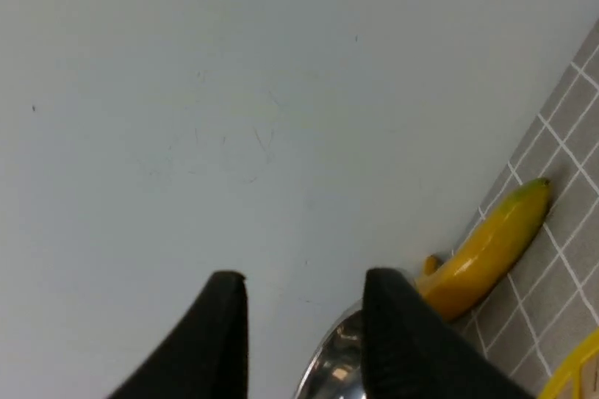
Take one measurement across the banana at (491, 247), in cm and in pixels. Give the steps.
True span ≈ 3.8 cm
Edge pixels: (476, 228), (509, 269)
Span in pixels = √((509 − 476)² + (269 − 228)²) = 53 px
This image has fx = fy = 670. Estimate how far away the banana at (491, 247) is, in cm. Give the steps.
Depth = focal length × true span ÷ span in pixels = 670 × 3.8 ÷ 53 = 48.0 cm
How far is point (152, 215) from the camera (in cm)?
62.6
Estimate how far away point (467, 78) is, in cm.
57.1
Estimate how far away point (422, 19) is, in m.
0.552
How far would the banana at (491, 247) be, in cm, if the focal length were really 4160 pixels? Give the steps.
Depth = focal length × true span ÷ span in pixels = 4160 × 3.8 ÷ 53 = 298.3 cm
